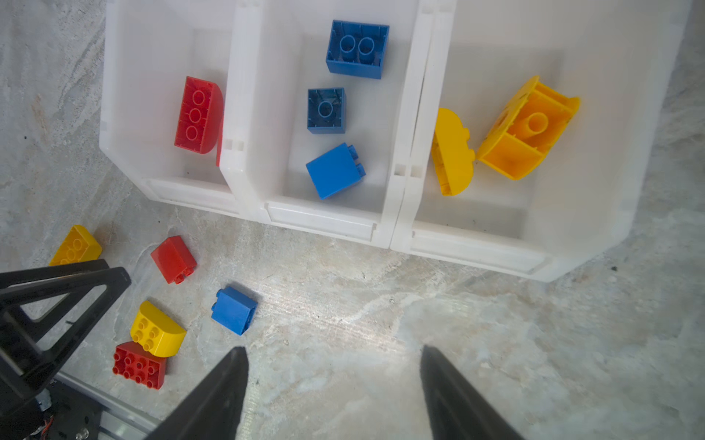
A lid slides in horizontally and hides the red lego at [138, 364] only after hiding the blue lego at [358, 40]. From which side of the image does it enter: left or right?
Right.
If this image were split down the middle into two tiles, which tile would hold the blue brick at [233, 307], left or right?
Left.
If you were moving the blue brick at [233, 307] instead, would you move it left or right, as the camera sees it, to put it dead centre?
Right.
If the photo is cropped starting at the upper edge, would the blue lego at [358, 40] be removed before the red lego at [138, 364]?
Yes.
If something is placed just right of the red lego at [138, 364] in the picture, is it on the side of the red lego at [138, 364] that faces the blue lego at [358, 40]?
Yes.
